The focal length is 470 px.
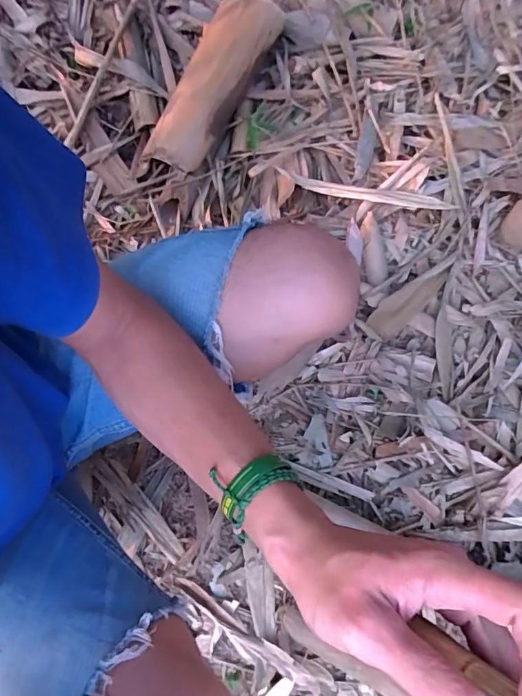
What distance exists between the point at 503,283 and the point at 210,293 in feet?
2.116

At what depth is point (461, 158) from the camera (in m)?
0.895

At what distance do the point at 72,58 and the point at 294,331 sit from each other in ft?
3.028

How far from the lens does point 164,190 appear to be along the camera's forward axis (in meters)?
0.862

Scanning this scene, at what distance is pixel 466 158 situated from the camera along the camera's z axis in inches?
35.23

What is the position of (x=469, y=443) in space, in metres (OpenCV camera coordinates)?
(0.322, 0.150, 0.729)

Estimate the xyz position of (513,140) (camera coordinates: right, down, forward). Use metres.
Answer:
(0.469, -0.382, 0.926)

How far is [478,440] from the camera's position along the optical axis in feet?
2.379

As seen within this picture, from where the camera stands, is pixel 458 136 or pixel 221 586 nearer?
pixel 221 586

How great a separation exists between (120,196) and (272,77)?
399 millimetres

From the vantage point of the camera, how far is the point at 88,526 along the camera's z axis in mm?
457

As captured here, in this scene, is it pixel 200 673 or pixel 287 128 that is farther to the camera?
pixel 287 128

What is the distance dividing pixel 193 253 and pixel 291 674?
539 mm

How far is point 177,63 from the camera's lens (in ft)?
3.403

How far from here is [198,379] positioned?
0.336 m

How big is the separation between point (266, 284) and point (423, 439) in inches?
17.86

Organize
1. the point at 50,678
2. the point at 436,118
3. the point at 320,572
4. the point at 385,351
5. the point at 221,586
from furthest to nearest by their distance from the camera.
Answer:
the point at 436,118 > the point at 385,351 > the point at 221,586 > the point at 50,678 > the point at 320,572

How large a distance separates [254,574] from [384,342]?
41.2 centimetres

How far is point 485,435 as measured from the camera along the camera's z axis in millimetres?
722

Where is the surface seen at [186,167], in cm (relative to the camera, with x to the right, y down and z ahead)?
(-13.2, -31.5, 84.5)

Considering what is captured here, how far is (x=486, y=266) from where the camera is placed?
2.779 ft

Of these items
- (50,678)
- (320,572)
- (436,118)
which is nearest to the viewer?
(320,572)

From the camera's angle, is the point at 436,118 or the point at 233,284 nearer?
the point at 233,284
